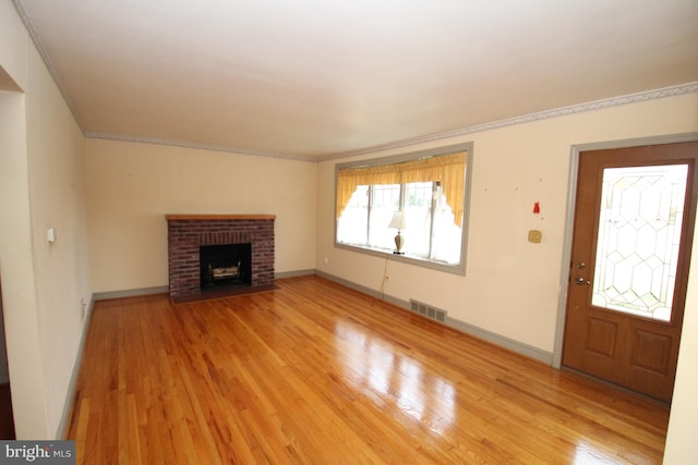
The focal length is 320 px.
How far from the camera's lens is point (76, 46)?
2.02 m

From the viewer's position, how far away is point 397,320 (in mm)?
4387

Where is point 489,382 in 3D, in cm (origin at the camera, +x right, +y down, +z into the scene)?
(126, 135, 289)

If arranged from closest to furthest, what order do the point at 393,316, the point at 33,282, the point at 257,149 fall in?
the point at 33,282 < the point at 393,316 < the point at 257,149

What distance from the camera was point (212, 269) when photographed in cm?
568

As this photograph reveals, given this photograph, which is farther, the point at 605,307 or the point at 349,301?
the point at 349,301

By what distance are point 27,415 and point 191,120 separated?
10.2ft

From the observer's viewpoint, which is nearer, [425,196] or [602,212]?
[602,212]

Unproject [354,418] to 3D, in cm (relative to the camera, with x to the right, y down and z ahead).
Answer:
(4, 136, 235)

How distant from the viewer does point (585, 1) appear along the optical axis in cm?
148

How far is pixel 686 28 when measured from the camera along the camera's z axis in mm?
1677

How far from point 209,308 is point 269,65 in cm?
360

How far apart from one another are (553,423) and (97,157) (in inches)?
243

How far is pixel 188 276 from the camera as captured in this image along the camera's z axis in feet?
17.1

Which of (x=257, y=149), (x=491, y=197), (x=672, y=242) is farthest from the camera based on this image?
(x=257, y=149)

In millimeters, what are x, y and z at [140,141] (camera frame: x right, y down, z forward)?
(-3202, -1404, 4930)

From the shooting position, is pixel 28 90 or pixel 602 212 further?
pixel 602 212

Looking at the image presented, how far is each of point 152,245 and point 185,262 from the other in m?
0.61

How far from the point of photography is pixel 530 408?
2531 mm

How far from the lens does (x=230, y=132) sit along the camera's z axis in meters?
4.43

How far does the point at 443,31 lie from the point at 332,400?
2654 millimetres

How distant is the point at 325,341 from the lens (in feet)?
12.0

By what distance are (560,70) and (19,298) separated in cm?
355
